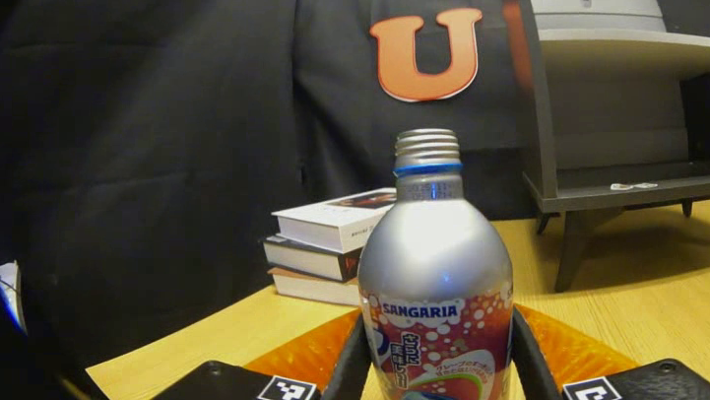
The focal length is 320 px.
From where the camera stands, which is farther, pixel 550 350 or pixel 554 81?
pixel 554 81

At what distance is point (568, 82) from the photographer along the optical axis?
1.353 ft

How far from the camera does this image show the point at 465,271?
0.324 ft

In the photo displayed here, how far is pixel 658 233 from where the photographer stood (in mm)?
343

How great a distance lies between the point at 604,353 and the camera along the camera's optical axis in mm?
74

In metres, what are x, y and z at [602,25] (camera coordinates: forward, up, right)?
(0.362, 0.378, 0.435)

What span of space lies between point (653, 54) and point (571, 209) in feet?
0.853

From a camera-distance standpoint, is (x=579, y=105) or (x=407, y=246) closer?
(x=407, y=246)

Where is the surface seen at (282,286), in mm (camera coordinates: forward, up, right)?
(428, -137, -110)

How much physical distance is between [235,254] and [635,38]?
897 mm

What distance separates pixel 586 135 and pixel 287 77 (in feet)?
2.505

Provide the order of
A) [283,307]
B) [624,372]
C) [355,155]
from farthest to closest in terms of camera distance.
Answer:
[355,155], [283,307], [624,372]

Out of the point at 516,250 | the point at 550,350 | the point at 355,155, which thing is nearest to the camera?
the point at 550,350

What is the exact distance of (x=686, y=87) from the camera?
0.279 m

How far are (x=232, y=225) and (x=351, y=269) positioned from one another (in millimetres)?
483

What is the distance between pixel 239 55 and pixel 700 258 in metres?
1.060

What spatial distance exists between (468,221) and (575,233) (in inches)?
10.35

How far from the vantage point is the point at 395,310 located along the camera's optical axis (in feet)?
0.342

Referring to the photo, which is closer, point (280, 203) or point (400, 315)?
point (400, 315)

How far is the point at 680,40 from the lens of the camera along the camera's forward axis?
153 millimetres

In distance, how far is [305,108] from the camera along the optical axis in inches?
34.27

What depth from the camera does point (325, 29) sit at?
0.811m

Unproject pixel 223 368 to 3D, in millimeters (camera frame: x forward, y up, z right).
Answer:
(87, -65, -51)
